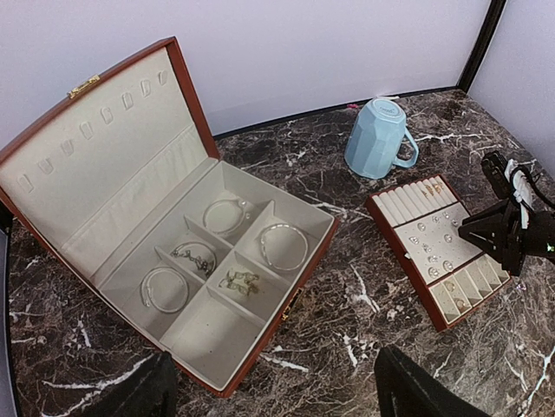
pixel (x=494, y=263) vs pixel (x=401, y=405), which is further away
a) pixel (x=401, y=405)
b) pixel (x=494, y=263)
Answer: b)
Checking: how far is pixel (x=101, y=361) from my camera right now?
a) 280 mm
b) 715 mm
c) 448 mm
d) 1143 mm
Answer: a)
Of pixel (x=491, y=236) and pixel (x=229, y=86), which lies nearer to the camera?
a) pixel (x=229, y=86)
b) pixel (x=491, y=236)
Answer: b)
